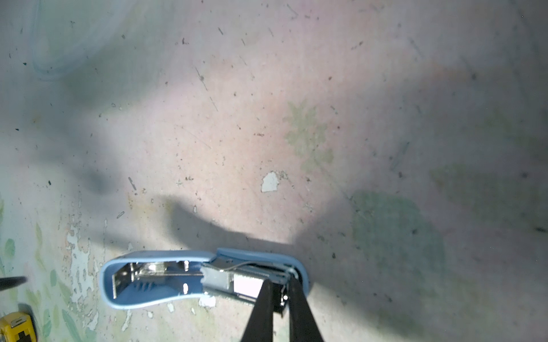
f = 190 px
[INFO] depth difference (the spot at pixel (x=67, y=192) farther than the spot at pixel (x=319, y=80)): 108 mm
[INFO] the spot at pixel (x=249, y=98) distance from lens: 107 mm
[INFO] depth diff the spot at pixel (x=71, y=44) - the spot at pixel (x=142, y=71): 31 mm
[INFO] camera-to-spot at pixel (x=321, y=216) distance: 98 mm
[INFO] depth of the spot at pixel (x=338, y=173): 93 mm
[INFO] the spot at pixel (x=67, y=192) / the spot at pixel (x=71, y=44) distance: 132 mm
[INFO] 3D dist the spot at pixel (x=338, y=173) to the spot at pixel (x=142, y=71): 151 mm
[INFO] measured distance the spot at pixel (x=321, y=216) to the spot at pixel (x=249, y=98): 71 mm
